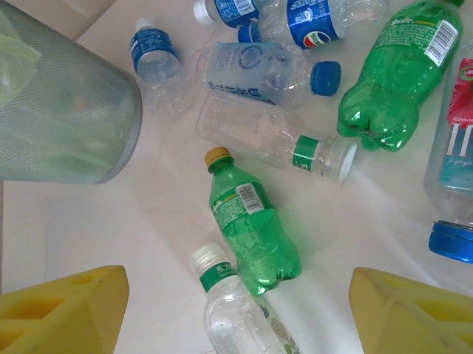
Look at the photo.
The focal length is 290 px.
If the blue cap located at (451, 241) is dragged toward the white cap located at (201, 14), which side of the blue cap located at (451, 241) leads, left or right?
left

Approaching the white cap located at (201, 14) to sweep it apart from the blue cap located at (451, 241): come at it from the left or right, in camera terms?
right

